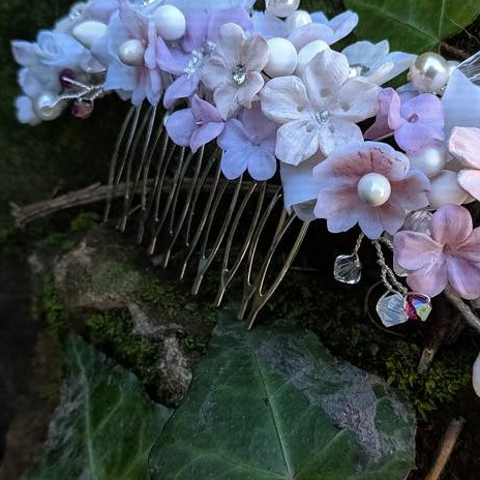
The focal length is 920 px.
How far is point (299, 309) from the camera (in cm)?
26.7
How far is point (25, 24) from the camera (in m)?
0.314
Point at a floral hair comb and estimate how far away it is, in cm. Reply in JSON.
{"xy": [315, 154], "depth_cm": 22.8}
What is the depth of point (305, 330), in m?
0.259
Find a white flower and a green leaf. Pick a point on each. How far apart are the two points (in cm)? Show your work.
White flower: at (318, 108), depth ≈ 22.6 cm
Green leaf: at (420, 8), depth ≈ 25.7 cm
Gap in the image plane ≈ 4.3 cm
Depth gap = 25.7 - 22.6 = 3.1 cm
Distance = √(gap in the image plane² + depth gap²) = √(4.3² + 3.1²) = 5.3 cm
